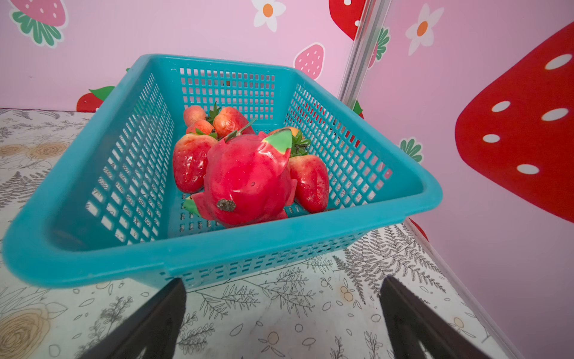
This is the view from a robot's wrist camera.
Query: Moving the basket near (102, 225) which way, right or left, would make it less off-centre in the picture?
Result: Right
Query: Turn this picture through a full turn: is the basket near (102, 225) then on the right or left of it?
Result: Left
